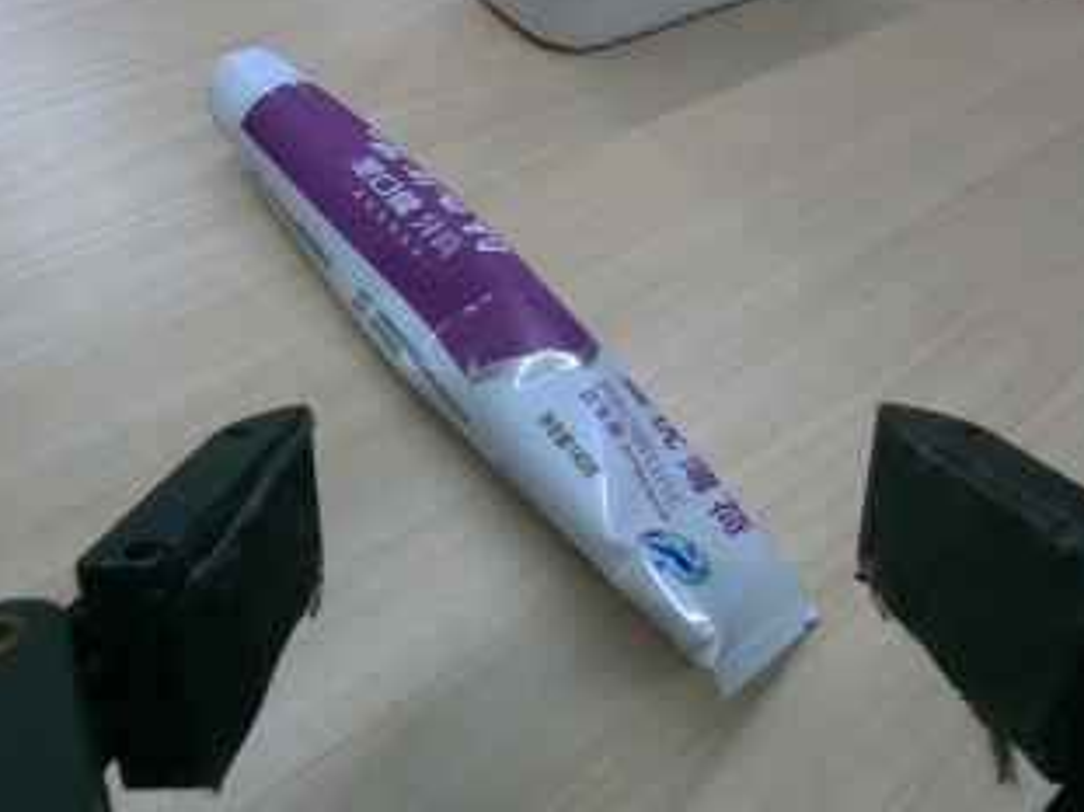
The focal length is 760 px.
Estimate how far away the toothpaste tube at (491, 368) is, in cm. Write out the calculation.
Real span ≈ 3.3 cm
Endpoints: (444, 414), (561, 303)
Span in pixels = √((561 − 444)² + (414 − 303)²) = 161 px
Depth = focal length × real span / span in pixels = 760 × 3.3 / 161 = 15.6 cm
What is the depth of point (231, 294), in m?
0.187
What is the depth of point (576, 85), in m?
0.253
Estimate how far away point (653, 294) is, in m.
0.198
